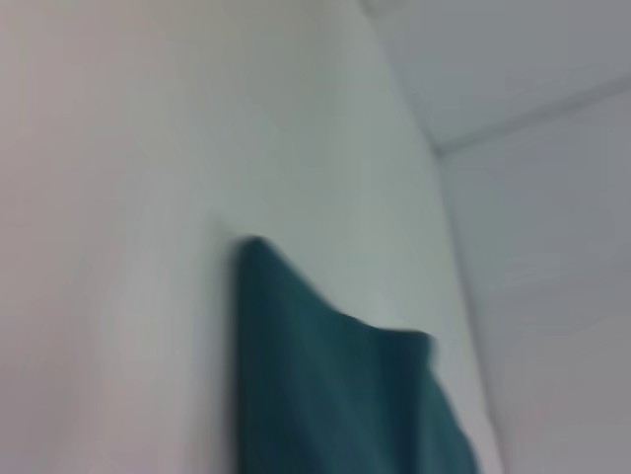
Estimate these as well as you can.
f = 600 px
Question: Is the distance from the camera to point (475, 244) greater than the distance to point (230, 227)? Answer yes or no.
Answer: Yes.

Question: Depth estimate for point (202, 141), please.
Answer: Around 36.3cm.

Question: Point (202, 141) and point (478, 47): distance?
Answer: Around 83.8cm.

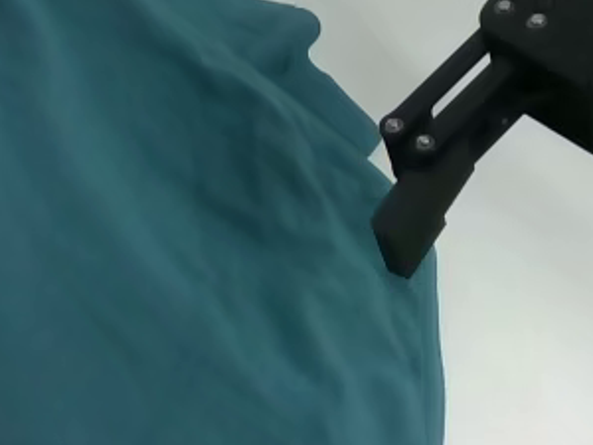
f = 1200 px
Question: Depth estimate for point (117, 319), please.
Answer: Around 35.4cm.

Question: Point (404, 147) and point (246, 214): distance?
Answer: Around 11.9cm.

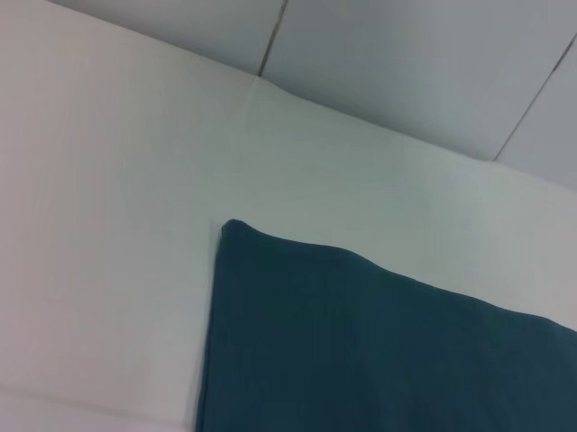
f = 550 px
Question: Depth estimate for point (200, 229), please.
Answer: Around 44.0cm.

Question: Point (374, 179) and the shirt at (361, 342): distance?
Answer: Around 27.7cm.

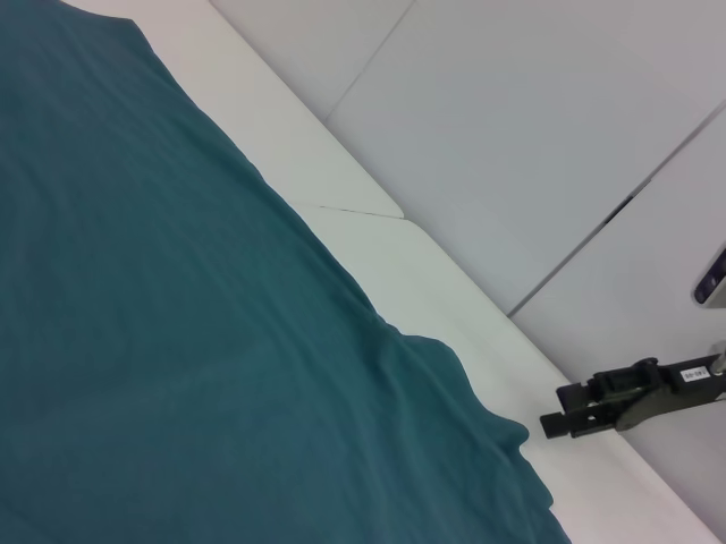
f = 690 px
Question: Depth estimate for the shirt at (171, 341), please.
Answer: Around 37.9cm.

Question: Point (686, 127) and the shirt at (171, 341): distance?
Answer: Around 62.2cm.

